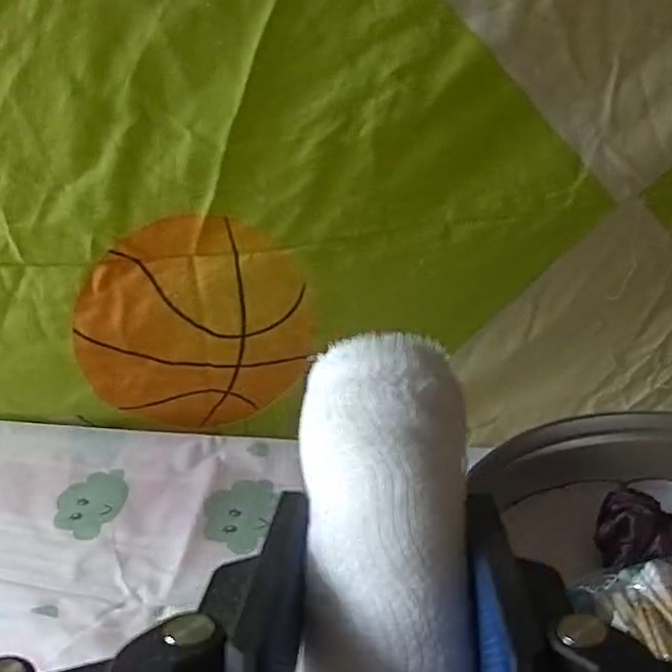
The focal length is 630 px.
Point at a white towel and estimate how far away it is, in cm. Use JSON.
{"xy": [387, 669], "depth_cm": 9.0}
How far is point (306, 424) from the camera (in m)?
0.119
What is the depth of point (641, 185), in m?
0.337
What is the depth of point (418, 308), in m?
0.365
